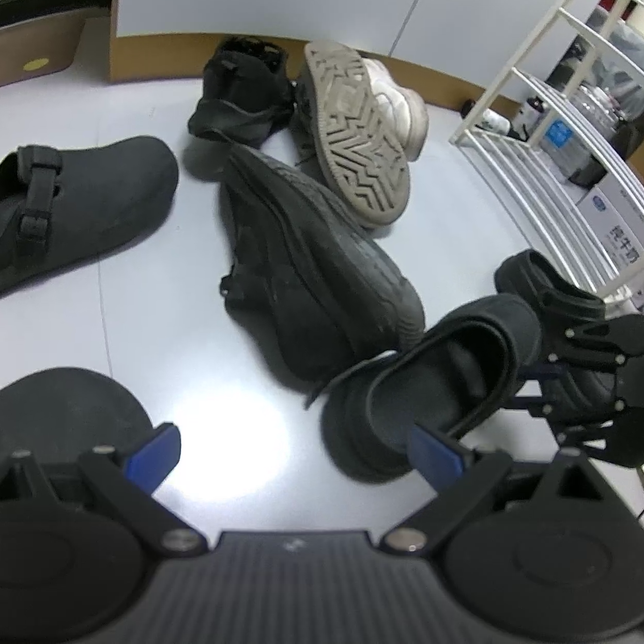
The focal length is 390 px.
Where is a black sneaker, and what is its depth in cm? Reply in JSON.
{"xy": [318, 272], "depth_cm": 27.6}
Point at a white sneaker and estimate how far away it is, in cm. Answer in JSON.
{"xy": [354, 132], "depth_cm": 40.8}
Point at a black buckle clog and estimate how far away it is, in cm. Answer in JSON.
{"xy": [39, 417], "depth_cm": 20.4}
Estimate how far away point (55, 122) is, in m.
0.406
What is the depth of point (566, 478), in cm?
7.3
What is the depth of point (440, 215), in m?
0.513
